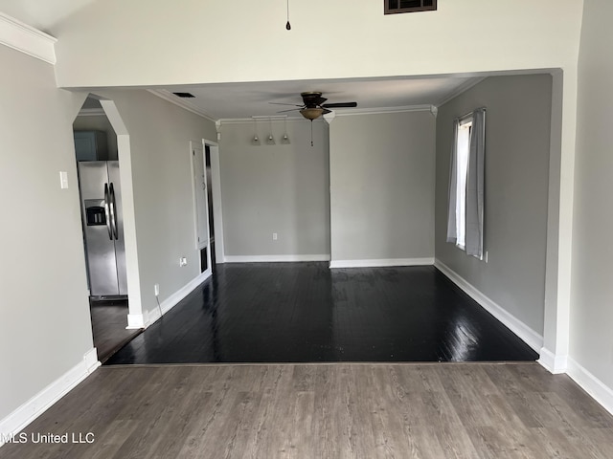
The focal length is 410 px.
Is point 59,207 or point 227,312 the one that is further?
point 227,312

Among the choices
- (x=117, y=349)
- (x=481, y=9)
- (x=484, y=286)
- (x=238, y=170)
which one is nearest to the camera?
(x=481, y=9)

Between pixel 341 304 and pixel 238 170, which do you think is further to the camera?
pixel 238 170

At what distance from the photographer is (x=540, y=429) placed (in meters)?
2.32

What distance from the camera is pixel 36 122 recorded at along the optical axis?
2.67m

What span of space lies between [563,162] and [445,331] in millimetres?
1788

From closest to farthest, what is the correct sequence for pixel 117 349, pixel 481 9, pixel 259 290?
pixel 481 9 < pixel 117 349 < pixel 259 290

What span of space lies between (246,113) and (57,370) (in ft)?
14.6

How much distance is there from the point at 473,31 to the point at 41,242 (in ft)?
10.3

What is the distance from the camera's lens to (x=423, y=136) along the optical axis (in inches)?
248

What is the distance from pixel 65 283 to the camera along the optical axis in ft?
9.59

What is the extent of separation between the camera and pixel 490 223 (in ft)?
13.7

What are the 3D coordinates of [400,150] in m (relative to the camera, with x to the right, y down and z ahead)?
(1.45, -1.21, 6.33)

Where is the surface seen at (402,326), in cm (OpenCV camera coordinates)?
(93, 94, 396)

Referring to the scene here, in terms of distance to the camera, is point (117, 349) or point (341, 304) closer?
point (117, 349)

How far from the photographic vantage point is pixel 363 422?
2.44 meters

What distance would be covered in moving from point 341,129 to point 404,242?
2030mm

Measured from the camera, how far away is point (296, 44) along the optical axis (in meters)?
2.79

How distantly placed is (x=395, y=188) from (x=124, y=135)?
403 centimetres

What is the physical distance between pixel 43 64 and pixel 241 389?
257 centimetres

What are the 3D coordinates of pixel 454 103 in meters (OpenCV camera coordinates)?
(1.90, -1.62, 5.29)

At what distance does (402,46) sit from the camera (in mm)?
2746

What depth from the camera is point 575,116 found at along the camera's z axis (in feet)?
9.05
